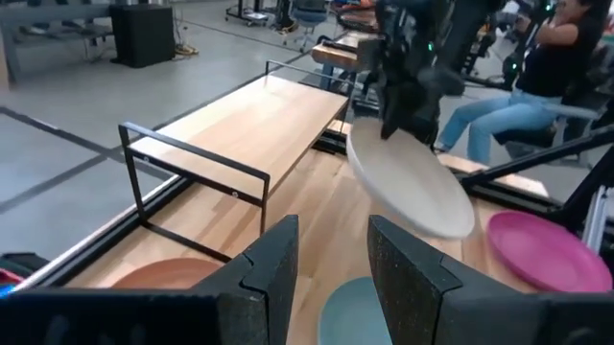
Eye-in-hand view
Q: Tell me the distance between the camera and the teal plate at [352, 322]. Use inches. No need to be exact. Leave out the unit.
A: 16
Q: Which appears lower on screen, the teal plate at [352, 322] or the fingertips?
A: the teal plate at [352, 322]
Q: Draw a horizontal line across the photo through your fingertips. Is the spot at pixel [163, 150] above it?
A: yes
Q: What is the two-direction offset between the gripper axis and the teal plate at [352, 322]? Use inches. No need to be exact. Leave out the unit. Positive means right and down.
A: [+2, +10]
